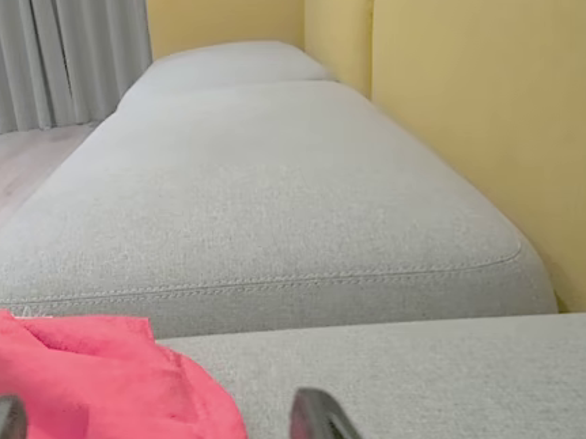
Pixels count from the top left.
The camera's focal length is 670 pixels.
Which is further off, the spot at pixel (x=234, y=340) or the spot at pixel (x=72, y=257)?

the spot at pixel (x=72, y=257)

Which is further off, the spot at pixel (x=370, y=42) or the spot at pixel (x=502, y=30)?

the spot at pixel (x=370, y=42)

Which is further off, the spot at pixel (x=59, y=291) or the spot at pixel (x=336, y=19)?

the spot at pixel (x=336, y=19)

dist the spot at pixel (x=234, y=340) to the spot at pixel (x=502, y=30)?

0.575 m

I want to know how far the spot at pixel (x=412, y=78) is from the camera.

1.220 m

